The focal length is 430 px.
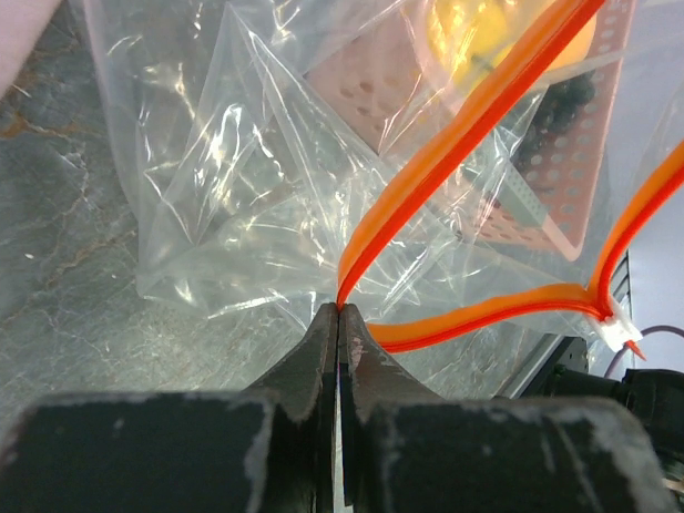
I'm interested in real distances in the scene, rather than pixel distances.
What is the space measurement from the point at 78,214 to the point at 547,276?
439 millimetres

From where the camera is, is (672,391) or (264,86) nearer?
(264,86)

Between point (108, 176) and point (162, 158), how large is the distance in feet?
0.077

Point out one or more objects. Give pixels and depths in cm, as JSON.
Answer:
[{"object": "zip-top bag", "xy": [262, 180], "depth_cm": 21.7}]

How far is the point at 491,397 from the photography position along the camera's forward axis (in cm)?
39.1

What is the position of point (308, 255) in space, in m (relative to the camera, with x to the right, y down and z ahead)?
(-0.018, -0.001, 0.234)

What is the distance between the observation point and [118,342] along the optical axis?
0.176 meters

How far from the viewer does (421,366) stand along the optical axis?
1.040ft

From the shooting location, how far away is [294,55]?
0.220m

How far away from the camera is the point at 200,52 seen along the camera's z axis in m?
0.193

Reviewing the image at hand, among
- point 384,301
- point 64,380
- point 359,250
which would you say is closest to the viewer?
point 359,250

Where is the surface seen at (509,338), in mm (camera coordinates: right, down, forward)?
(159, 78, 408)

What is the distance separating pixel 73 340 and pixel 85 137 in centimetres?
7.8

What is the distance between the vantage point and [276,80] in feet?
0.710

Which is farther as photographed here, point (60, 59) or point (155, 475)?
point (60, 59)

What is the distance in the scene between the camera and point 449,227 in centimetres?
31.4

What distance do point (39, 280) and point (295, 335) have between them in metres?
0.122

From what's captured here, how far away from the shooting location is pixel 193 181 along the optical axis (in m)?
0.195
